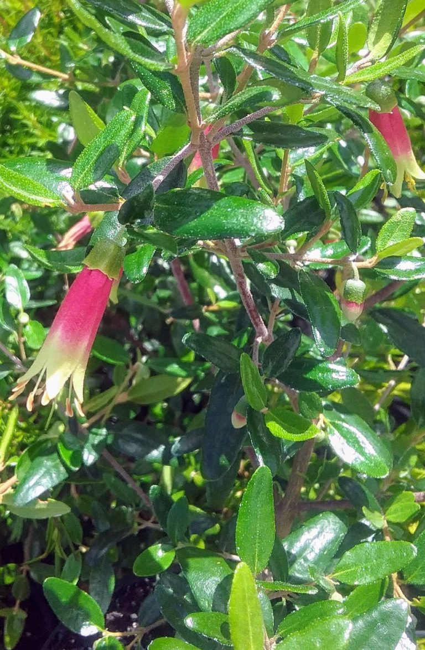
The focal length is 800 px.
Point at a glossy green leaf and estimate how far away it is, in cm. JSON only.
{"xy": [305, 80], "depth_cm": 14.1}
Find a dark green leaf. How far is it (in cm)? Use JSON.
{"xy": [213, 214], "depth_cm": 14.5}
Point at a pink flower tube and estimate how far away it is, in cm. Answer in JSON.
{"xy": [74, 330], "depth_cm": 16.9}
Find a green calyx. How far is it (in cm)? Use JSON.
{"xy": [106, 258], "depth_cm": 16.1}
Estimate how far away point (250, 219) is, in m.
0.142
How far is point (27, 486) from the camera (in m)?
0.213
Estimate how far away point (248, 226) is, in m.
0.141
